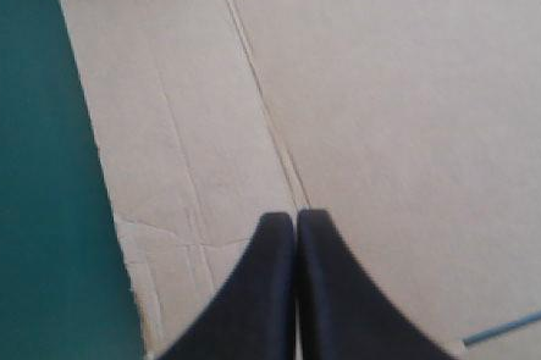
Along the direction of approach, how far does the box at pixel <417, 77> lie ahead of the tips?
Roughly 230 millimeters.
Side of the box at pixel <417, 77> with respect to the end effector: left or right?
I'm going with right.
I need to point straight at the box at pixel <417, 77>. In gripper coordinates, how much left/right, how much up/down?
Move the gripper 75 millimeters to the right and 42 millimeters down.
